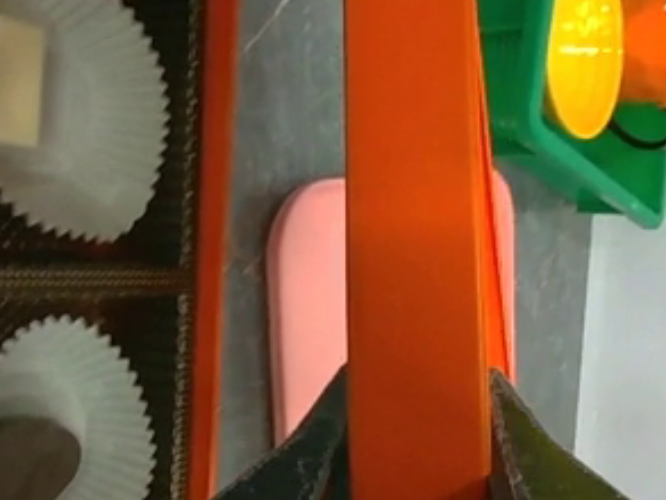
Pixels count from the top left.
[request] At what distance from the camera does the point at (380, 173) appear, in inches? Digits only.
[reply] 4.3
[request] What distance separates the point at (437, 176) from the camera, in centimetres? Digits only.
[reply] 10.8
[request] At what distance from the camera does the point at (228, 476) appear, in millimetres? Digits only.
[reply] 381
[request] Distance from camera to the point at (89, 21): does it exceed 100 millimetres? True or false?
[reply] True.
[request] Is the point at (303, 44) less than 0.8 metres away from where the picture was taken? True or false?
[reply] True.
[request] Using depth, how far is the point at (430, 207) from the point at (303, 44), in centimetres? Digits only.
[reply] 31.3
